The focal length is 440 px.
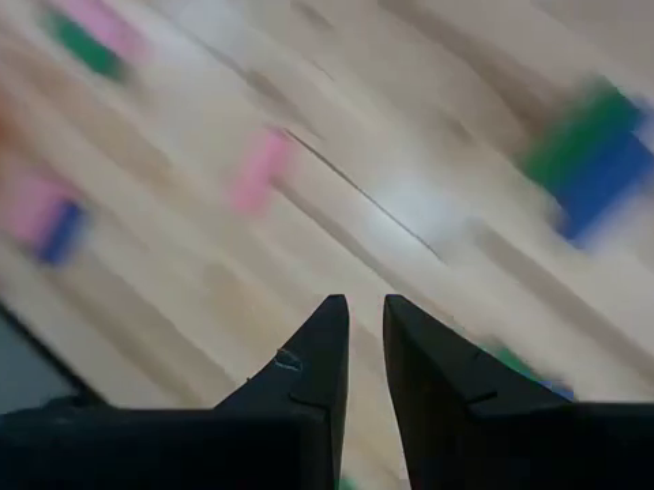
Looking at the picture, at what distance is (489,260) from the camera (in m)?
0.33

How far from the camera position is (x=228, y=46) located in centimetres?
36.2

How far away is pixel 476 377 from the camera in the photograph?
6.6 centimetres

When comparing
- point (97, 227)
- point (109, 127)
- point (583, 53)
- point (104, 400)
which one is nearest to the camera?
point (583, 53)

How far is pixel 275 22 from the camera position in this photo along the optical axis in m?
0.35

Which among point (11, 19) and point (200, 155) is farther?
point (11, 19)

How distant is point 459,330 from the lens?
1.153 feet

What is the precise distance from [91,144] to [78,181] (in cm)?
4.2

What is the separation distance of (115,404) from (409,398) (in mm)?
492

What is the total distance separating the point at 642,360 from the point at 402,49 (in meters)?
0.28

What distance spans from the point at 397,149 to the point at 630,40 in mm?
164

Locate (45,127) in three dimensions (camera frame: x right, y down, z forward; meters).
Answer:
(-0.278, -0.117, 0.437)

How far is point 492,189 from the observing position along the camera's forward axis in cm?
32.3

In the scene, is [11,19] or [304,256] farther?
[11,19]

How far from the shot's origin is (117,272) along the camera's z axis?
446 millimetres

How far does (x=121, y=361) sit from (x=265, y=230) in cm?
22.7

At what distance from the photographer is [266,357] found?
1.353ft

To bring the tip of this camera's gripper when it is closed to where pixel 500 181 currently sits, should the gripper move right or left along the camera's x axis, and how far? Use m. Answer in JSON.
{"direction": "right", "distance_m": 0.115}

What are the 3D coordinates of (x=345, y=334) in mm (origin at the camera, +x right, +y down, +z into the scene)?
(3, 16, 82)

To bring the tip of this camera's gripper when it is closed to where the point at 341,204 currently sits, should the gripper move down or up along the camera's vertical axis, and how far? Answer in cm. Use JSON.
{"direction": "up", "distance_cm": 5.0}

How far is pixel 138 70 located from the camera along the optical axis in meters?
0.39

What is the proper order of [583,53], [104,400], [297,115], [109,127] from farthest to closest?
[104,400], [109,127], [297,115], [583,53]

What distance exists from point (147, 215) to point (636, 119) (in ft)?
1.32

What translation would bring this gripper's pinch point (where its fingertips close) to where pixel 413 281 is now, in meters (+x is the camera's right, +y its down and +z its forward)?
(0.058, 0.011, 0.246)

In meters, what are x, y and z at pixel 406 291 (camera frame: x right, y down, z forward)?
(0.064, 0.038, 0.359)

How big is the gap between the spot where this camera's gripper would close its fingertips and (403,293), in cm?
25.7
